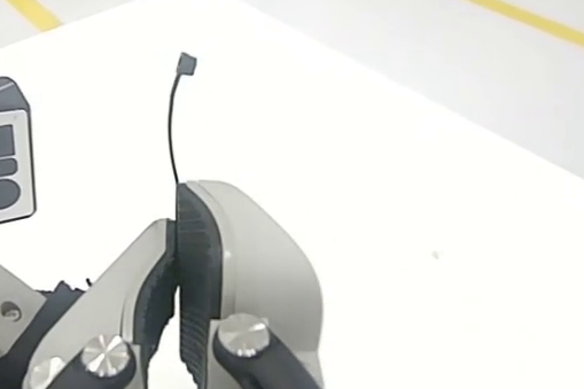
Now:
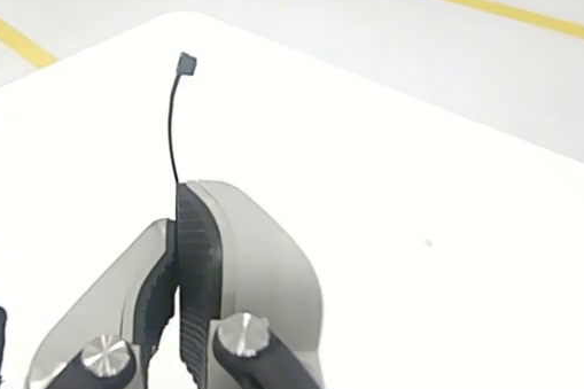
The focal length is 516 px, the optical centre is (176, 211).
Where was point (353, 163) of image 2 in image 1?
[364, 164]
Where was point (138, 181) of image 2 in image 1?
[140, 163]
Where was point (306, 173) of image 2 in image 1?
[315, 171]
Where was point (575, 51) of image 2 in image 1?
[578, 60]
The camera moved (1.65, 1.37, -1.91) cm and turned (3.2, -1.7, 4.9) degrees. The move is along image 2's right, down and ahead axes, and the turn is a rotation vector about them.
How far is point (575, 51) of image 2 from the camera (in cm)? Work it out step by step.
Same point in image 1: (578, 60)
Lens distortion: small
With the camera's turn undone = (578, 60) rotated by (-3.2, 1.7, -4.9) degrees = (583, 53)
Disparity in x = 583 − 575 = 8 px, too small to triangulate
Estimated depth ≈ 180.4 cm
